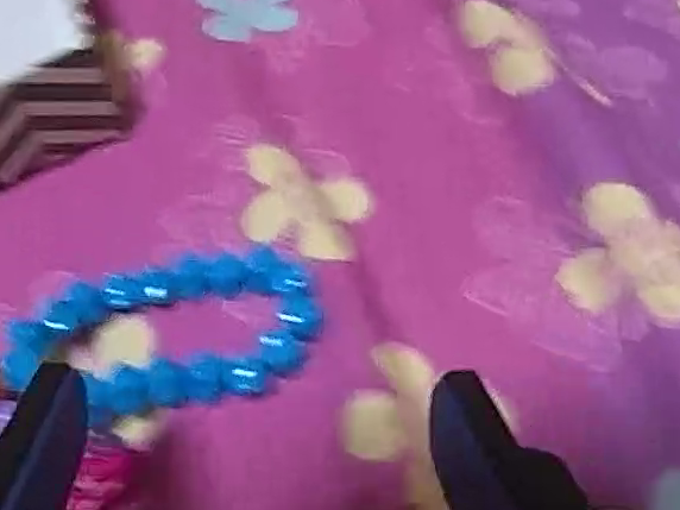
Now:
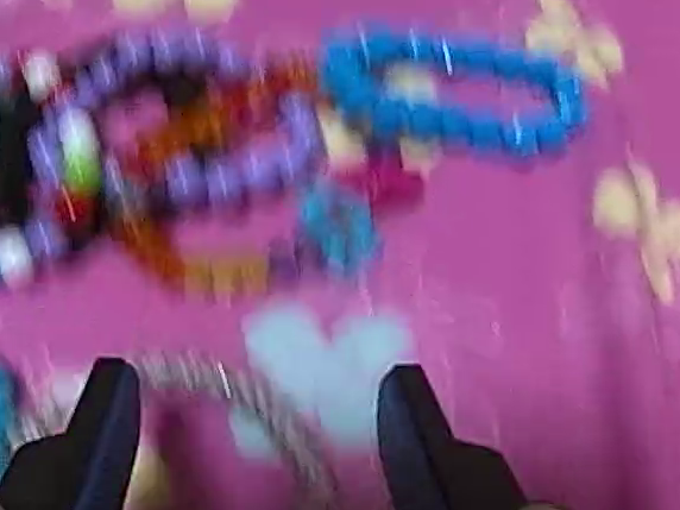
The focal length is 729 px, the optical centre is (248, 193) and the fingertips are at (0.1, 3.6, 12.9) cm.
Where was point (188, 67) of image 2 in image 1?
out of view
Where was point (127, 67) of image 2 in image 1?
out of view
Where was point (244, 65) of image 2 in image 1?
out of view
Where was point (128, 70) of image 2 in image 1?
out of view
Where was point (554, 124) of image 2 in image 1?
[283, 344]
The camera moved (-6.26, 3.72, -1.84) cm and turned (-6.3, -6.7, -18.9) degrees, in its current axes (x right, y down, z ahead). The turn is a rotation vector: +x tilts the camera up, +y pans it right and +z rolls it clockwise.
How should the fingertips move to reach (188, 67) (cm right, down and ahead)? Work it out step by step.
Same point in image 1: out of view, so can't triangulate
Depth ≈ 19.2 cm
Right of the camera = (x - centre x) · depth / focal length = (188 - 248) · 19.2 / 729 = -1.6 cm
Down from the camera = (y - centre y) · depth / focal length = (67 - 193) · 19.2 / 729 = -3.3 cm
From the fingertips = (right, down, depth) - fingertips = (-1.6, -3.3, 19.2) - (0.1, 3.6, 12.9) = (-1.7, -6.9, 6.3) cm
Is that point where the fingertips would close? no
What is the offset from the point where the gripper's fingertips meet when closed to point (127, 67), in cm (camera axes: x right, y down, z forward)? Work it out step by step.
Same point in image 1: out of view, so can't triangulate
Depth ≈ 19.0 cm
Right of the camera = (x - centre x) · depth / focal length = (127 - 248) · 19.0 / 729 = -3.2 cm
Down from the camera = (y - centre y) · depth / focal length = (67 - 193) · 19.0 / 729 = -3.3 cm
From the fingertips = (right, down, depth) - fingertips = (-3.2, -3.3, 19.0) - (0.1, 3.6, 12.9) = (-3.3, -6.9, 6.1) cm
Is that point where the fingertips would close? no
